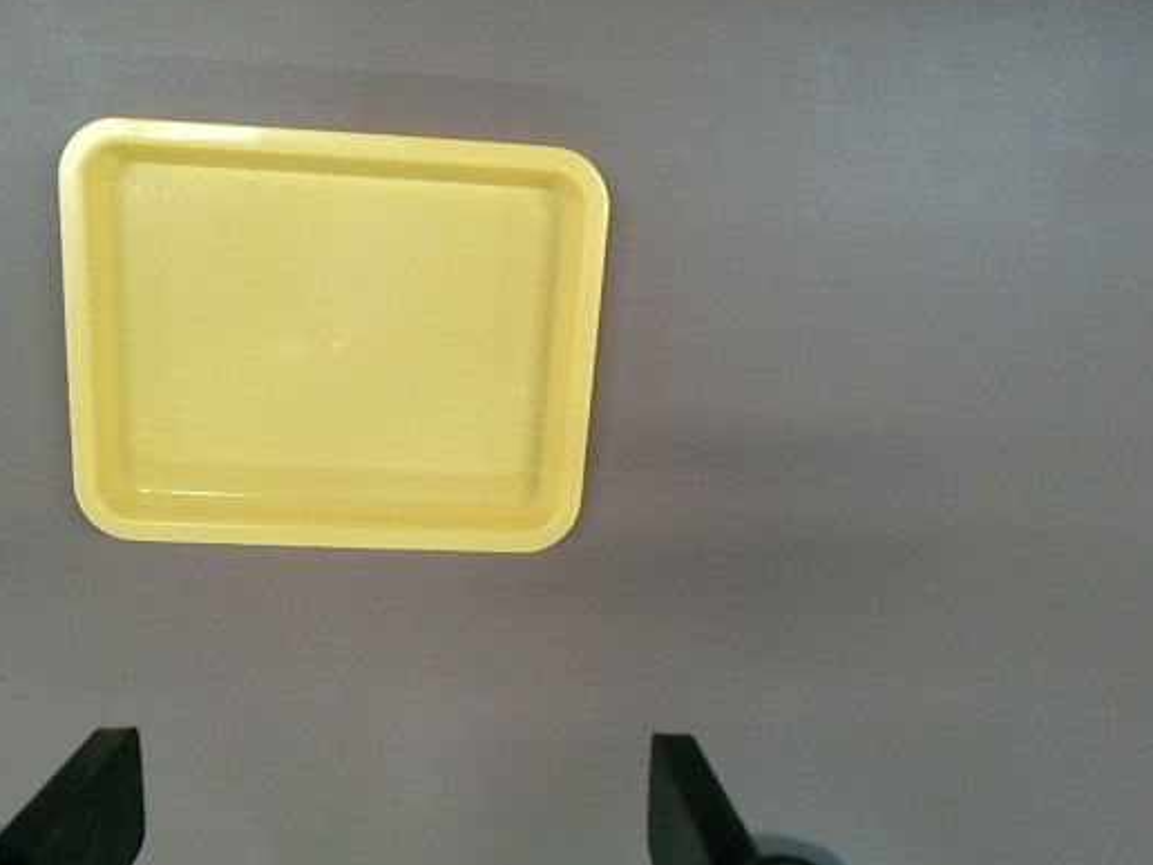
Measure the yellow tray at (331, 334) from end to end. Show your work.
True size ≈ 33.3 cm
Endpoints: (67, 325), (594, 357)
Apparent size = √((594 − 67)² + (357 − 325)²) = 528 px
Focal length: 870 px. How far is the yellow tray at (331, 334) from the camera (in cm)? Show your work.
Depth = focal length × true size ÷ apparent size = 870 × 33.3 ÷ 528 = 54.9 cm
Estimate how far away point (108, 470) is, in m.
0.571
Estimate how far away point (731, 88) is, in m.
0.546
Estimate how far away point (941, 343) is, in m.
0.594
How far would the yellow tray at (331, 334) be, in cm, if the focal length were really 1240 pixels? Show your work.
Depth = focal length × true size ÷ apparent size = 1240 × 33.3 ÷ 528 = 78.2 cm
